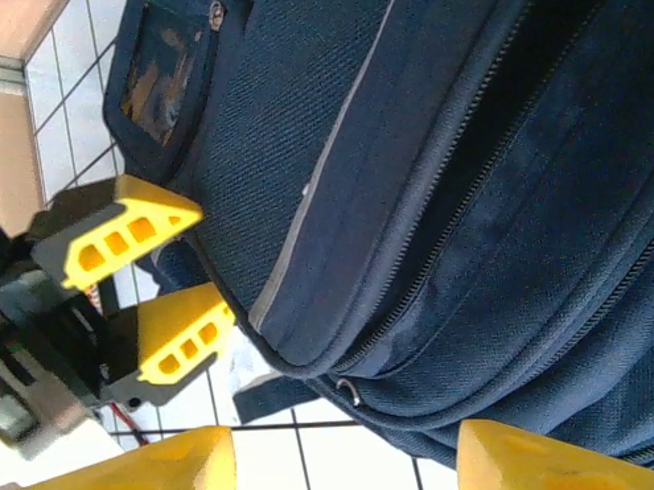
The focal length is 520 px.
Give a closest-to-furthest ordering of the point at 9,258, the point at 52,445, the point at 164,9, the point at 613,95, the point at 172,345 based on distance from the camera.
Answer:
the point at 613,95 → the point at 52,445 → the point at 9,258 → the point at 172,345 → the point at 164,9

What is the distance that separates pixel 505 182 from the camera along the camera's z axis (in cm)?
14.4

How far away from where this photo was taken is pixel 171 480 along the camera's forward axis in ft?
0.229

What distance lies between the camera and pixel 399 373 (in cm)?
17.5

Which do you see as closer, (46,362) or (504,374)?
(504,374)

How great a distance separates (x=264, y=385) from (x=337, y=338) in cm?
24.6

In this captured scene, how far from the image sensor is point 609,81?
131mm

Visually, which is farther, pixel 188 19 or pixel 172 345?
pixel 188 19

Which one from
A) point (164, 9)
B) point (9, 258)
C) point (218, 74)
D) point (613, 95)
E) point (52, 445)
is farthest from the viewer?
point (164, 9)

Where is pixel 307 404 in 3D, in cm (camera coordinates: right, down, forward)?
(-1.4, 11.5, 37.1)

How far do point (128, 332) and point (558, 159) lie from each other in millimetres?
214

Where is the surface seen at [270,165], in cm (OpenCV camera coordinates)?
(-2.2, -3.1, 20.8)

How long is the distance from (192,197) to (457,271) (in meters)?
0.146

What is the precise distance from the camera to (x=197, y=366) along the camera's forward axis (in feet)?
0.831

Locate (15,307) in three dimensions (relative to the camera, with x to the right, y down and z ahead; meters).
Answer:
(-0.122, 0.024, 0.203)

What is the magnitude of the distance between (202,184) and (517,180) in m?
0.151

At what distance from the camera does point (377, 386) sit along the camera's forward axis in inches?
7.24

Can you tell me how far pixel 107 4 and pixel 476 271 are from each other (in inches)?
21.64

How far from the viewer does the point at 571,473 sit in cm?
6.9

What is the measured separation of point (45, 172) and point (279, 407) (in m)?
0.500

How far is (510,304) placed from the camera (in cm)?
14.3

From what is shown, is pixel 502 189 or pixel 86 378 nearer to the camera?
pixel 502 189

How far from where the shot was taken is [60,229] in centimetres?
20.5
